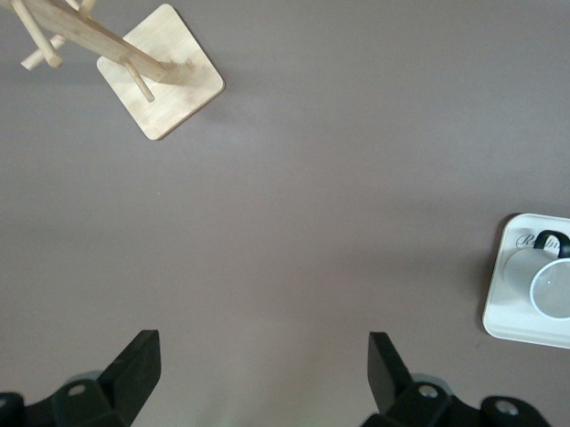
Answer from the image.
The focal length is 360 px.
Need to know if the cup at (x=553, y=289) is further from the camera than the point at (x=61, y=38). Write 1 for yes and 0 for no.
1
Checking: how far is the tray at (x=504, y=315) from my camera right now?
599 mm.
I'd like the distance from the camera to the point at (x=140, y=418).
694 mm.
Is the point at (x=218, y=231) at less than 1600 mm from the camera? Write 1 for yes and 0 for no.
1
Can you estimate how far the tray at (x=504, y=315) is from the cup at (x=553, y=289)?
84 mm.
Which one is deeper in the image, the point at (x=116, y=39) or the point at (x=392, y=166)?
The point at (x=392, y=166).
